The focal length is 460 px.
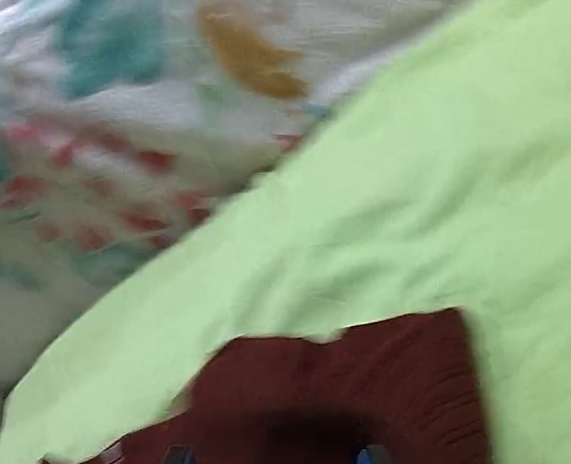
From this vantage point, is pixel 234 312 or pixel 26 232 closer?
pixel 234 312

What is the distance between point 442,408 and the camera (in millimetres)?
148

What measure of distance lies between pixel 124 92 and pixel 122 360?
0.247 metres

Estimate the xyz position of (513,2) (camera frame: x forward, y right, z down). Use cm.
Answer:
(29.6, 17.1, -18.8)

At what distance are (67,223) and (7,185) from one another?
81 mm

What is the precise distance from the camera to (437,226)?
0.225 m

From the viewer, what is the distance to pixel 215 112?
0.402 meters

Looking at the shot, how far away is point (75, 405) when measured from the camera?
1.339 ft

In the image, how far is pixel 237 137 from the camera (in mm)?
408

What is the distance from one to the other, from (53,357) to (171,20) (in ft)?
1.346

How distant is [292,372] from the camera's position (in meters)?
0.222

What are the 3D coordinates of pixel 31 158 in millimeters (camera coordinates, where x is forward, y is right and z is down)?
(412, -250, -86)

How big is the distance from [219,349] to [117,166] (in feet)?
0.767

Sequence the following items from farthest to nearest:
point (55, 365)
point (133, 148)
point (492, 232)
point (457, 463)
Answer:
point (55, 365) > point (133, 148) > point (492, 232) > point (457, 463)

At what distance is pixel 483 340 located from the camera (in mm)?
166

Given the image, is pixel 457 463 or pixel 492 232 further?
pixel 492 232

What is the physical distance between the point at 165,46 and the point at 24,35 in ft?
0.506

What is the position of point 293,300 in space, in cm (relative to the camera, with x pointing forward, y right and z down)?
(27.4, 0.5, 4.1)

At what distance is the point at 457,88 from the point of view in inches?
11.19

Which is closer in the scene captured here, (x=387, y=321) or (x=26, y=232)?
(x=387, y=321)

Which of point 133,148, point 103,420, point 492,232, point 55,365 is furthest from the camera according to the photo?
point 55,365

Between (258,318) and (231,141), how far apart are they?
18.3cm

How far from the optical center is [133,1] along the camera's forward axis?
37.2 centimetres
